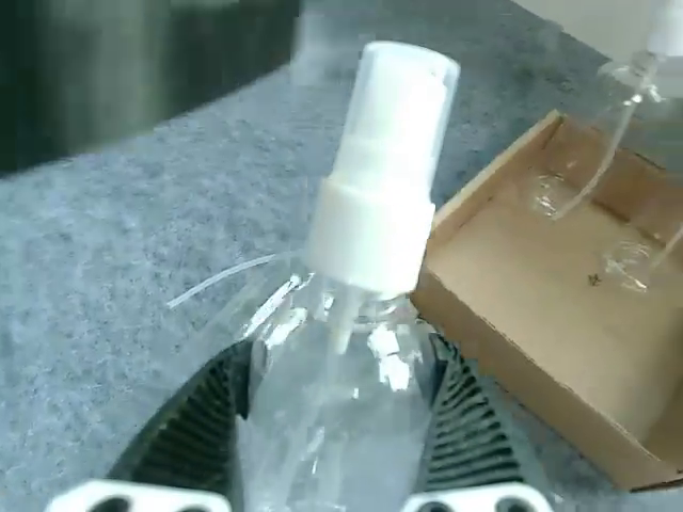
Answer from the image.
**Along the viewing direction, how far away is the point at (294, 251) in cm?**
I'd estimate 26.8cm.

**What depth would a depth sensor at the camera report for the point at (610, 35) in cm?**
That's 39.4cm.

**Quick check: how far is the point at (322, 33) from the point at (571, 337) in cm?**
~28.6cm

